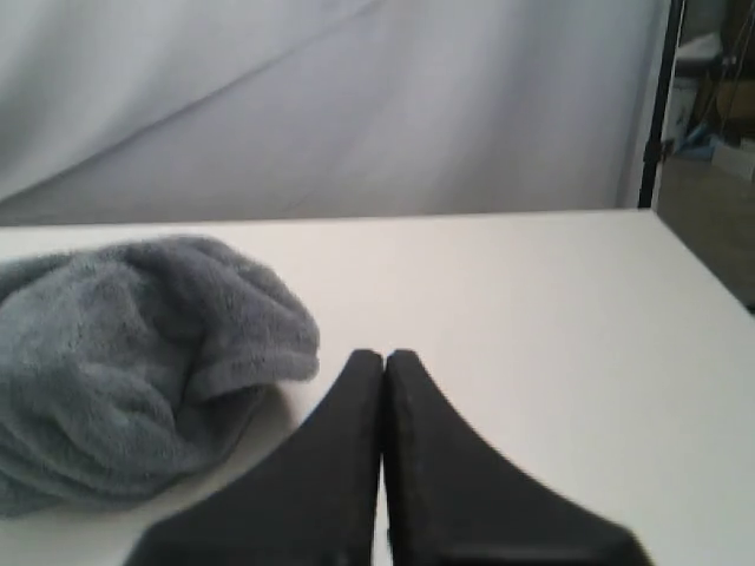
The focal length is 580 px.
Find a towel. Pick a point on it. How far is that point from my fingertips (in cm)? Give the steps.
Where the fingertips would meet: pixel (384, 422), depth ≈ 12.0 cm
Towel: pixel (131, 355), depth ≈ 33.7 cm
Forward = object depth - fingertip depth = 33.7 - 12.0 = 21.7 cm
Right of the fingertips ≈ -14.2 cm
Down from the fingertips ≈ 2.2 cm
Straight-line distance = √(forward² + right² + down²) = √(21.7² + (-14.2)² + 2.2²) = 26.0 cm
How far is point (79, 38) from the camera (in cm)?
109.0
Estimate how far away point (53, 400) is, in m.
0.304
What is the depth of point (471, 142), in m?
1.190
